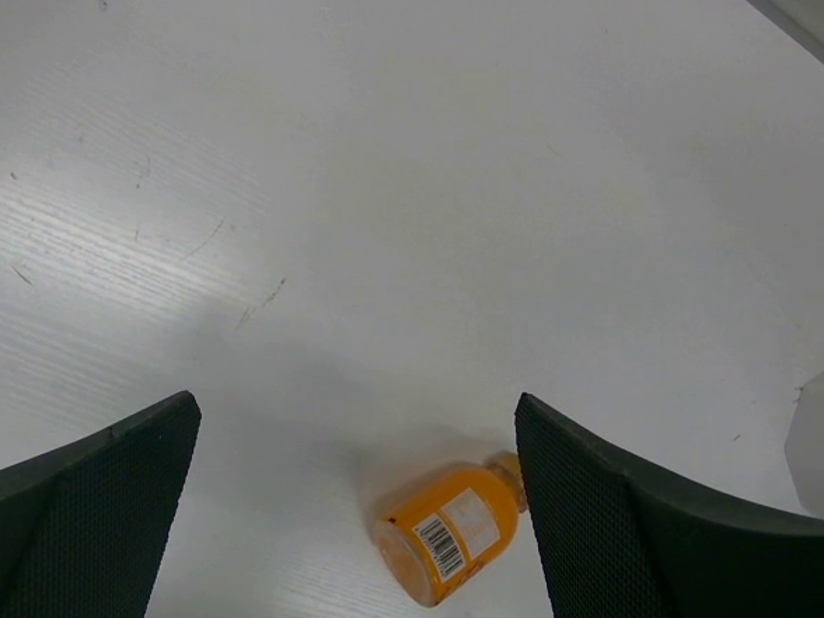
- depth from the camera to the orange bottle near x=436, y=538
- Close to 33 centimeters.
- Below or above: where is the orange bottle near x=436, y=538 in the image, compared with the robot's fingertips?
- In the image, the orange bottle near x=436, y=538 is below the robot's fingertips.
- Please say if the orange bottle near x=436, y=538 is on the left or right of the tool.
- Right for the orange bottle near x=436, y=538.
